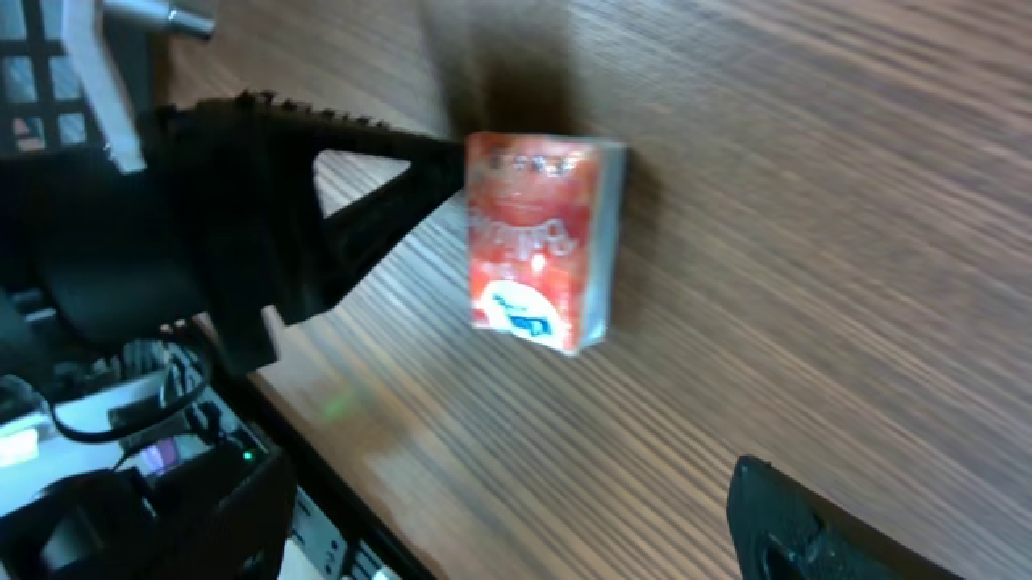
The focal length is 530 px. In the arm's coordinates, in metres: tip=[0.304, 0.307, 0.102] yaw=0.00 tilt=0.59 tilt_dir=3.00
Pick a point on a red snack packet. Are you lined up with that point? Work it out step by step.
Red snack packet: pixel (542, 179)
Going straight down, the gripper lands at: (690, 297)
Error right in the image ≈ -0.043 m
Error up in the image ≈ 0.041 m
Image right, in the arm's axes = (cos(yaw), sin(yaw)) = (cos(0.00), sin(0.00)) = (1.000, 0.000)
Image up, in the arm's axes = (-sin(yaw), cos(yaw)) = (0.000, 1.000)
Move = error right × image right + error up × image up = -0.043 × (1.000, 0.000) + 0.041 × (0.000, 1.000) = (-0.043, 0.041) m
Goal = tip + move = (0.304, 0.307) + (-0.043, 0.041) = (0.261, 0.348) m
Distance to move = √((-0.043)² + 0.041²) = 0.059 m
Lined up (within 0.02 m)? 0.059 ≥ 0.02, so no
